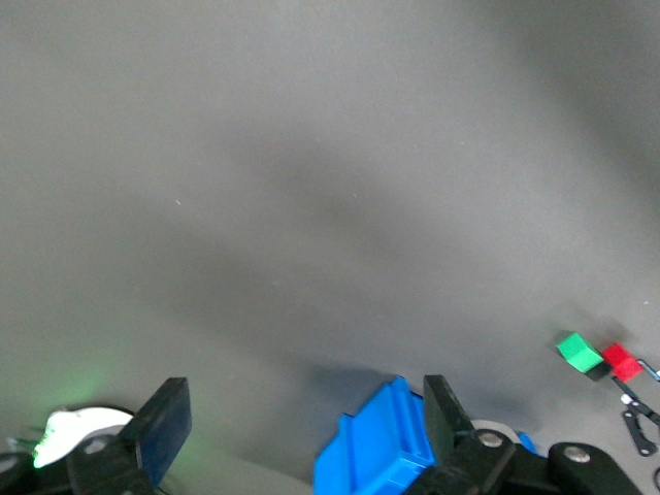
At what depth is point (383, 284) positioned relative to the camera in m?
0.538

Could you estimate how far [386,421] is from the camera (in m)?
0.567

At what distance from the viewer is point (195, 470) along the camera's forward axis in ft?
2.372

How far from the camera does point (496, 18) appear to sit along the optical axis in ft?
1.282

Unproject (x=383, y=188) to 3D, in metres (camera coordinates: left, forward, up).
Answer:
(-0.059, 0.474, 0.075)

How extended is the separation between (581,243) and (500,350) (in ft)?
0.632

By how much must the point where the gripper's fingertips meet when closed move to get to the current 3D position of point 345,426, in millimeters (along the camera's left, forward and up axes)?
(-31, 478, -219)

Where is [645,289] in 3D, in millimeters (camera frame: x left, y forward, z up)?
(-435, 552, -52)

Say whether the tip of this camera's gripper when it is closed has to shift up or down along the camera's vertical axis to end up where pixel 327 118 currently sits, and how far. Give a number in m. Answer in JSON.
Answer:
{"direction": "up", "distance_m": 0.208}

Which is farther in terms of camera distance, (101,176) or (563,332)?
(563,332)

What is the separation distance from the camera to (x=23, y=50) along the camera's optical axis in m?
0.396

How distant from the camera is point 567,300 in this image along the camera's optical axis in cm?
55.8

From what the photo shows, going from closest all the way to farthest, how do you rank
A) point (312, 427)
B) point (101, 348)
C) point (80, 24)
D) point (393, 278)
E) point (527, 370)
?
point (80, 24) < point (393, 278) < point (101, 348) < point (527, 370) < point (312, 427)

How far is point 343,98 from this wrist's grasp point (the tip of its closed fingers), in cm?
34.5

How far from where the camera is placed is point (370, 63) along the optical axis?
0.409 meters

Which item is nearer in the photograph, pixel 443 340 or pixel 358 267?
pixel 358 267

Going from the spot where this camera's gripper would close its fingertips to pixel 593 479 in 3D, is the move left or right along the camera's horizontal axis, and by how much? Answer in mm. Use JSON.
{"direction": "right", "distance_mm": 68}

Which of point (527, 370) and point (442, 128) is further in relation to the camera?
point (527, 370)

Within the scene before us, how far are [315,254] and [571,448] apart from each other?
0.425 meters

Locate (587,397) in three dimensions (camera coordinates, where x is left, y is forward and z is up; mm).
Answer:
(-419, 654, -240)

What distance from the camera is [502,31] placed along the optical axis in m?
0.397

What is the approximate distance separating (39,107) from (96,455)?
45.5 centimetres

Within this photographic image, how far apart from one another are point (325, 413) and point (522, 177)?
1.521ft

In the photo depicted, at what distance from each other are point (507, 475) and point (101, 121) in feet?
1.593

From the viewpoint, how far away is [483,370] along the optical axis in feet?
2.032

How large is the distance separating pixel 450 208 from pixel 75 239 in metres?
0.466

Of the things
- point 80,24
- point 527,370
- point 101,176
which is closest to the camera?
point 80,24
